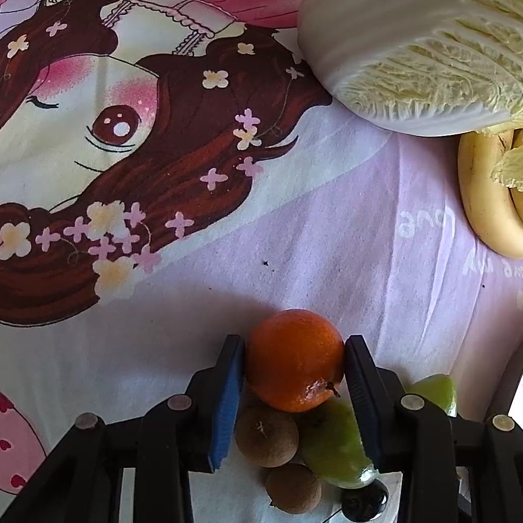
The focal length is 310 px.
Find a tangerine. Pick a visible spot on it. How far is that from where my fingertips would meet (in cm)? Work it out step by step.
Where the fingertips would meet: pixel (291, 345), depth ≈ 13.1 cm
Tangerine: pixel (294, 361), depth ≈ 10.1 cm
Forward = object depth - fingertip depth = 10.1 - 13.1 = -3.0 cm
Right of the fingertips ≈ 0.1 cm
Down from the fingertips ≈ -0.2 cm
Distance = sqrt(forward^2 + right^2 + down^2) = sqrt((-3.0)^2 + 0.1^2 + (-0.2)^2) = 3.0 cm
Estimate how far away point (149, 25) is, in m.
0.107
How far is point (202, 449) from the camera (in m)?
0.065
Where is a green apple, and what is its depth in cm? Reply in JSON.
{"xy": [331, 449], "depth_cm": 10.6}
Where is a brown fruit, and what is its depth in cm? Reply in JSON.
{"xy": [291, 485], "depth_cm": 10.7}
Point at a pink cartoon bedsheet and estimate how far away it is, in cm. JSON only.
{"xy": [121, 165], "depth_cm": 10.6}
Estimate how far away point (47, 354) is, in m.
0.088
